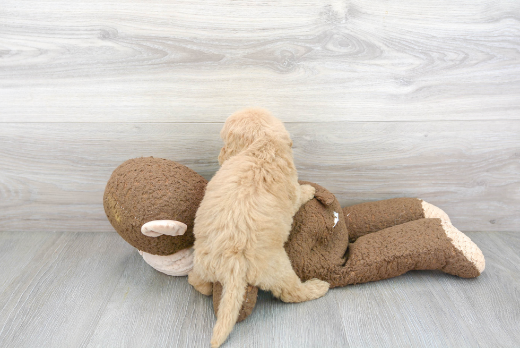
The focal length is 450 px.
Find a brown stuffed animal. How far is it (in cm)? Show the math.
Position in the image: (310, 237)
Edge pixels: (103, 202), (483, 255)
Span in pixels = sqrt((483 - 103)^2 + (255 - 202)^2) = 384 px
True span ≈ 56.0 cm
Depth = focal length * true span / span in pixels = 450 * 56.0 / 384 = 65.6 cm
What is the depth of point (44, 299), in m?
0.65
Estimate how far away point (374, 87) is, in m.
0.72
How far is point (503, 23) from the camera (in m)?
0.70
